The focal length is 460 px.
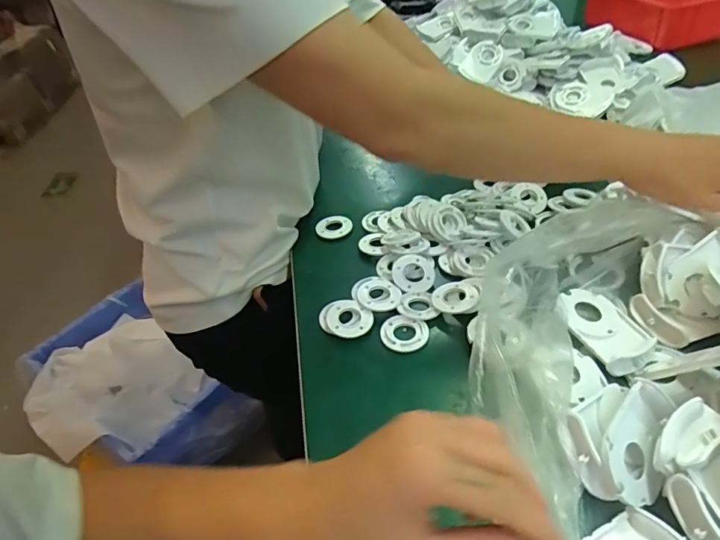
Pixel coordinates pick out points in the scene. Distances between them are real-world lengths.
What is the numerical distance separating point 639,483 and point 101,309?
1479mm

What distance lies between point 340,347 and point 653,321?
0.924 feet

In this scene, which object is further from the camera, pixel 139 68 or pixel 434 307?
pixel 434 307

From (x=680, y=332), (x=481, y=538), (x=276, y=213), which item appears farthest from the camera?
(x=276, y=213)

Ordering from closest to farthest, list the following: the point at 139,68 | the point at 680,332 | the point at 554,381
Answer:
1. the point at 554,381
2. the point at 139,68
3. the point at 680,332

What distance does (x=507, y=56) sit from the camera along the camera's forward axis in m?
0.791

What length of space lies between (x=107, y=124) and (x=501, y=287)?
0.419 meters

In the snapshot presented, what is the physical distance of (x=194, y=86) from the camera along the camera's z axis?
1.151ft

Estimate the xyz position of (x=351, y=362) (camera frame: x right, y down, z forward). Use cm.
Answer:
(-0.8, 8.4, 41.6)

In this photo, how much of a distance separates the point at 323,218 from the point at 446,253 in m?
0.166

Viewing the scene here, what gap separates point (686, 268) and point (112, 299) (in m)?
1.469

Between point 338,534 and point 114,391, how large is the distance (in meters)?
1.173

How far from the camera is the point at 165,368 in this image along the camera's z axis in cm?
122.1

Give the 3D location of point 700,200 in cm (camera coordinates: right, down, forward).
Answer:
(30.9, -6.3, 41.4)

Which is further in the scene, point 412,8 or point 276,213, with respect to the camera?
point 412,8

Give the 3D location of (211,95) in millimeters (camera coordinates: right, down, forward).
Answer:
(-117, -136, 358)

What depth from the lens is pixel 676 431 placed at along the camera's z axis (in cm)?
29.3

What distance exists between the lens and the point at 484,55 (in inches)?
31.10

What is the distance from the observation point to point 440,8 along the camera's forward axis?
0.993 metres

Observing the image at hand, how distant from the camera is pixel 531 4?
0.865 metres

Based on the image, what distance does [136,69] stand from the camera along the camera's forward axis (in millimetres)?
363

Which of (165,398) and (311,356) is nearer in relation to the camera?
(311,356)

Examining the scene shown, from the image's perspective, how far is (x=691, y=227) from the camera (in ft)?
1.384
